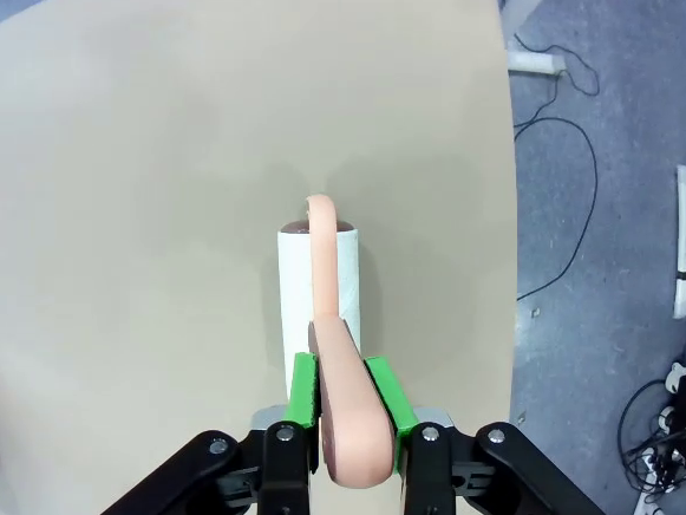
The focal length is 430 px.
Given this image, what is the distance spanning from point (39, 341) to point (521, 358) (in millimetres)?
1200

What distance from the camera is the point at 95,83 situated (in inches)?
10.59

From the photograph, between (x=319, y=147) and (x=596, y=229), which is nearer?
(x=319, y=147)

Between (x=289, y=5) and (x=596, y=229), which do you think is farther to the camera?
(x=596, y=229)

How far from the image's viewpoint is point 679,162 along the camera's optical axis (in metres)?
1.100

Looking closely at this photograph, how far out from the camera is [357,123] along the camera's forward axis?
0.261 meters

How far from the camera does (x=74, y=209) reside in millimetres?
280

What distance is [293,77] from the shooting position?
0.855 ft

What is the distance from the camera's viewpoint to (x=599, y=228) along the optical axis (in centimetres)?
112.8

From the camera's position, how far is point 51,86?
271mm

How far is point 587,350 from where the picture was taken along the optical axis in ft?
3.814

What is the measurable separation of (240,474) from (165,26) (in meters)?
0.296

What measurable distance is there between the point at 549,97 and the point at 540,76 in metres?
0.070

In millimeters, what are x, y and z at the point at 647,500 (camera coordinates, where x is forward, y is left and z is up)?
(1199, -1214, -973)

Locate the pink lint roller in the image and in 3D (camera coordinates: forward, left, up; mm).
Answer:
(319, 279), at (188, 10, -10)

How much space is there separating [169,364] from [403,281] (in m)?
0.176

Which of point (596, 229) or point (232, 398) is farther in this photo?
point (596, 229)

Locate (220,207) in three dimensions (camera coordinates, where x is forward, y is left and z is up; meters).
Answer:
(0.272, 0.081, 0.033)
